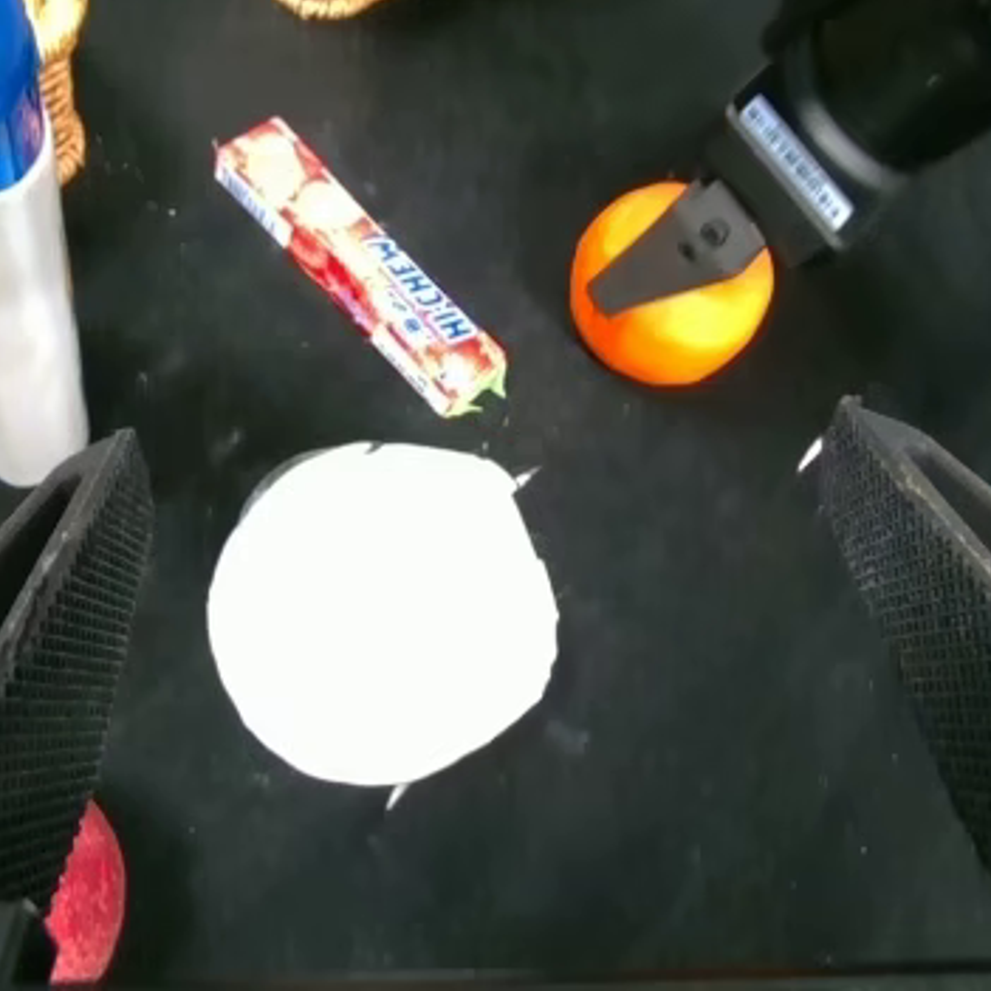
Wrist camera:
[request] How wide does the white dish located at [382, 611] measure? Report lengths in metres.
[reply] ~0.103 m.
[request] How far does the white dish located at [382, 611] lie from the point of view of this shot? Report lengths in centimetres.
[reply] ~27.0 cm.
